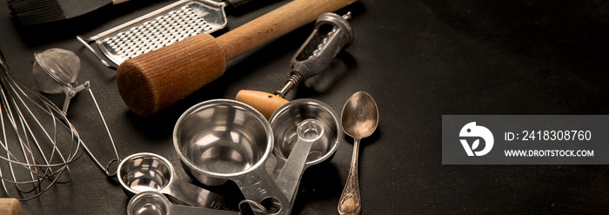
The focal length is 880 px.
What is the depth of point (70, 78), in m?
0.787
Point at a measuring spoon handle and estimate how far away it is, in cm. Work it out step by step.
Location: (197, 196)
Edges: (169, 187), (236, 208)
Size in the image = √((236 - 169)² + (208 - 187)²) = 70 px
Real size ≈ 5.7 cm
Depth = focal length × real size / size in the image = 880 × 5.7 / 70 = 71.7 cm
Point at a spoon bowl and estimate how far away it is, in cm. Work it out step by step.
Location: (359, 116)
Edges: (358, 137), (363, 91)
Size in the image = √((363 - 358)² + (137 - 91)²) = 46 px
Real size ≈ 4.2 cm
Depth = focal length × real size / size in the image = 880 × 4.2 / 46 = 80.3 cm
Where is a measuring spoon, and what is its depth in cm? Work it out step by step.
Location: (162, 181)
Edges: (118, 164), (227, 209)
Size in the image = √((227 - 118)² + (209 - 164)²) = 118 px
Real size ≈ 9.7 cm
Depth = focal length × real size / size in the image = 880 × 9.7 / 118 = 72.3 cm
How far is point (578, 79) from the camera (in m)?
0.891
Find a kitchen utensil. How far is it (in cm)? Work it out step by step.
Location: (63, 81)
Edges: (44, 50), (115, 173)
Size in the image = √((115 - 44)² + (173 - 50)²) = 142 px
Real size ≈ 12.6 cm
Depth = focal length × real size / size in the image = 880 × 12.6 / 142 = 78.1 cm
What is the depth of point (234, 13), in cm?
91.2
